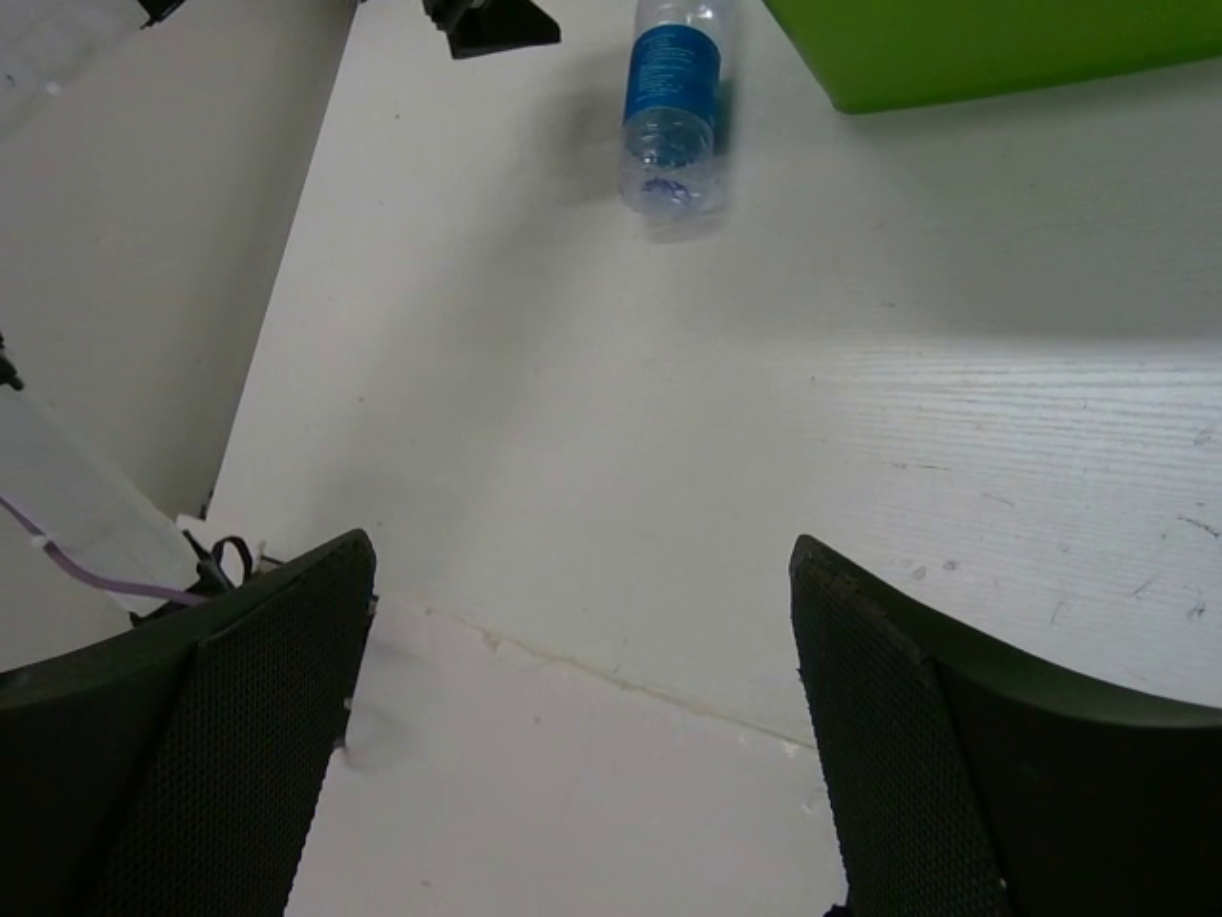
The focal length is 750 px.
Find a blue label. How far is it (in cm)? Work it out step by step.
Pixel: (676, 58)
Endpoints: (631, 71), (719, 76)
Span in pixels = sqrt((719 - 631)^2 + (76 - 71)^2) = 88 px
Actual span ≈ 5.8 cm
Depth = focal length * actual span / span in pixels = 750 * 5.8 / 88 = 49.4 cm
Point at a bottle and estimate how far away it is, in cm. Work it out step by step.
Pixel: (669, 170)
Endpoints: (626, 104), (714, 111)
Span in pixels = sqrt((714 - 626)^2 + (111 - 104)^2) = 88 px
Actual span ≈ 5.8 cm
Depth = focal length * actual span / span in pixels = 750 * 5.8 / 88 = 49.4 cm
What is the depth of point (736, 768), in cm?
41.0
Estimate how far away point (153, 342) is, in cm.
84.6
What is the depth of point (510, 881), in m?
0.479
